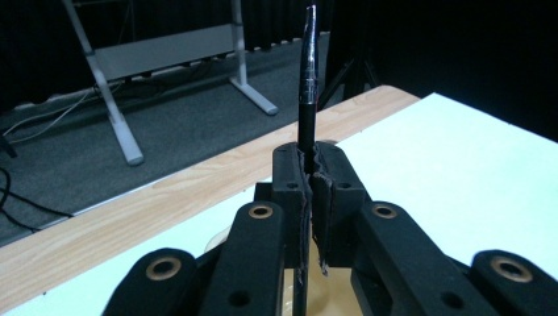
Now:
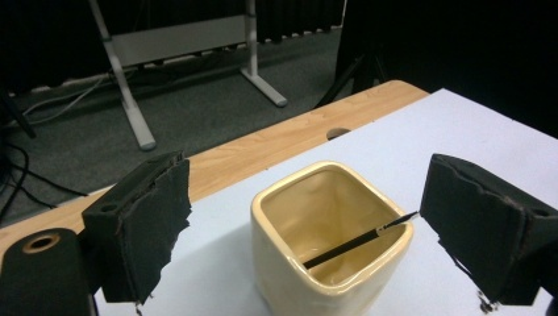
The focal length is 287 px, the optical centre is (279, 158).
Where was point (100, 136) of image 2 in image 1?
[86, 152]
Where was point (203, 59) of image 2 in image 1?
[192, 70]
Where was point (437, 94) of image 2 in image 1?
[428, 99]
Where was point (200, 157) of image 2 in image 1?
[173, 178]
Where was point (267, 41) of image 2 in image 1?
[257, 49]
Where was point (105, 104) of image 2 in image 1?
[91, 119]
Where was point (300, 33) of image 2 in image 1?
[289, 40]
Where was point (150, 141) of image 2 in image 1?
[138, 156]
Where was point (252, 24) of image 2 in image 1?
[239, 33]
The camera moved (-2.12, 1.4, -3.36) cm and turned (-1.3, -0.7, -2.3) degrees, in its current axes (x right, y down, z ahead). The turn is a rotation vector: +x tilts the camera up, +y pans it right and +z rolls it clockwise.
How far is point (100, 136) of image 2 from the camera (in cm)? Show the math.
In image 1: (86, 152)
Lens distortion: small
Corrected for the turn = (86, 152) rotated by (1.3, 0.7, 2.3) degrees = (91, 138)
Shift in x = 91 - 100 = -9 px, too small to triangulate
Depth ≈ 140.4 cm
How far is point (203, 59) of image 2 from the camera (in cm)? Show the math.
In image 1: (192, 70)
Lens distortion: small
Corrected for the turn = (192, 70) rotated by (1.3, 0.7, 2.3) degrees = (199, 60)
Shift in x = 199 - 203 = -4 px, too small to triangulate
Depth ≈ 204.1 cm
